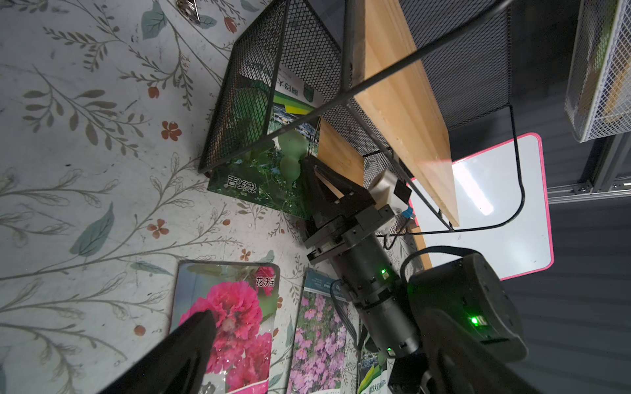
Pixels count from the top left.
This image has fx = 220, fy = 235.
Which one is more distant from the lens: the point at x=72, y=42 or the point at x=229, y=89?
The point at x=229, y=89.
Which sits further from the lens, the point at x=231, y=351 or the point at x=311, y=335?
The more distant is the point at x=311, y=335.
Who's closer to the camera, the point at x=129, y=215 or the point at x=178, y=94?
The point at x=129, y=215 is closest.
